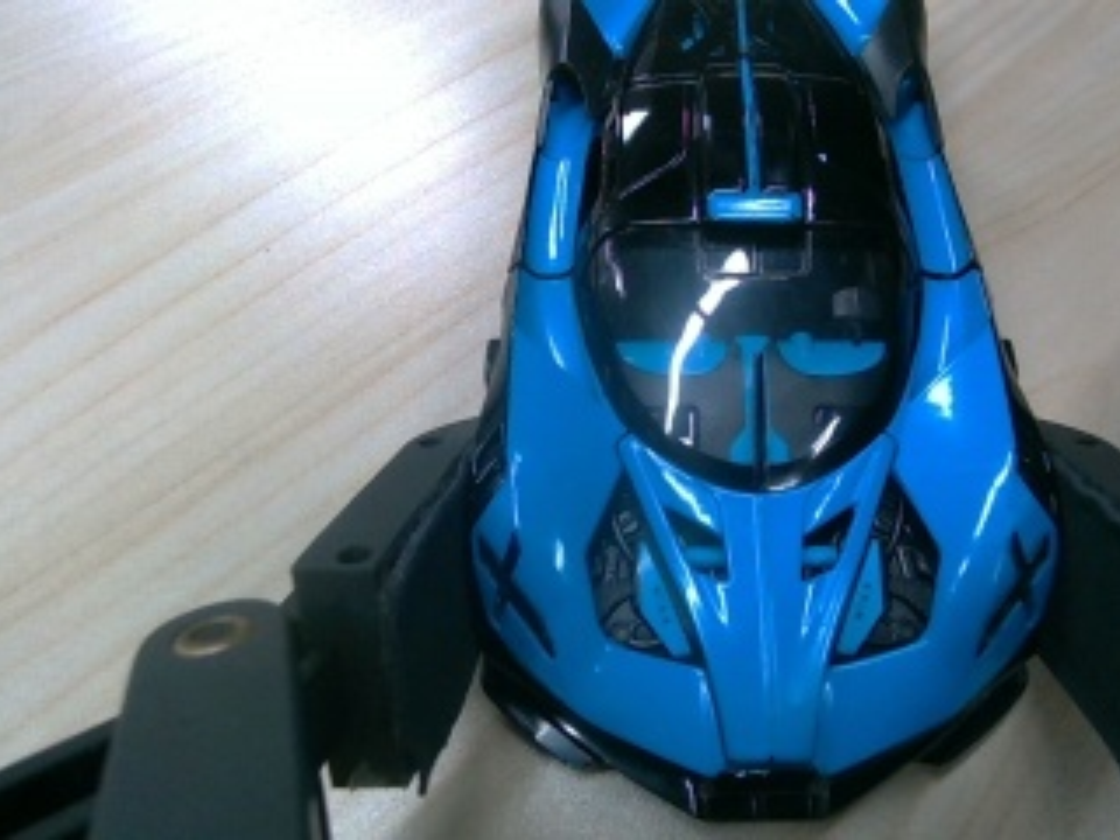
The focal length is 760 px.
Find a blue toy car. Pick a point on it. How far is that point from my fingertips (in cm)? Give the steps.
Where the fingertips would meet: pixel (741, 471), depth ≈ 11.4 cm
Blue toy car: pixel (764, 533), depth ≈ 7.7 cm
Ahead = object depth − fingertip depth = 7.7 − 11.4 = -3.7 cm
Right of the fingertips ≈ -0.1 cm
Down from the fingertips ≈ 0.4 cm
Distance = √(ahead² + right² + down²) = √((-3.7)² + (-0.1)² + 0.4²) = 3.7 cm
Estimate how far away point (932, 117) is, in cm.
10.5
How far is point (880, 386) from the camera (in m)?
0.08
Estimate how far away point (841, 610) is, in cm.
7.5
